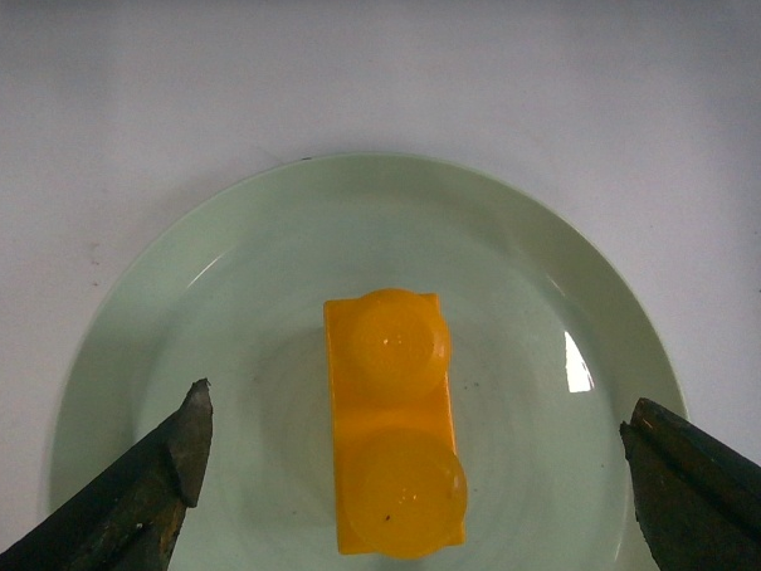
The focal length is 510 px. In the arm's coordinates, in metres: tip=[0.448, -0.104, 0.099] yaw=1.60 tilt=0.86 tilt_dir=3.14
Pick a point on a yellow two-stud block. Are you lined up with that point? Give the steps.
Yellow two-stud block: at (395, 420)
Going straight down, the gripper lands at: (412, 429)
Offset right in the image: about -0.003 m
Offset up in the image: about 0.002 m
Image right, in the arm's axes = (cos(yaw), sin(yaw)) = (cos(1.60), sin(1.60)) = (-0.029, 1.000)
Image up, in the arm's axes = (-sin(yaw), cos(yaw)) = (-1.000, -0.029)
Move = offset right * image right + offset up * image up = -0.003 * (-0.029, 1.000) + 0.002 * (-1.000, -0.029) = (-0.002, -0.003) m
Target = tip + move = (0.448, -0.104) + (-0.002, -0.003) = (0.446, -0.107) m
Distance to move = sqrt((-0.002)^2 + (-0.003)^2) = 0.004 m
Lined up (within 0.02 m)? 0.004 < 0.02, so yes
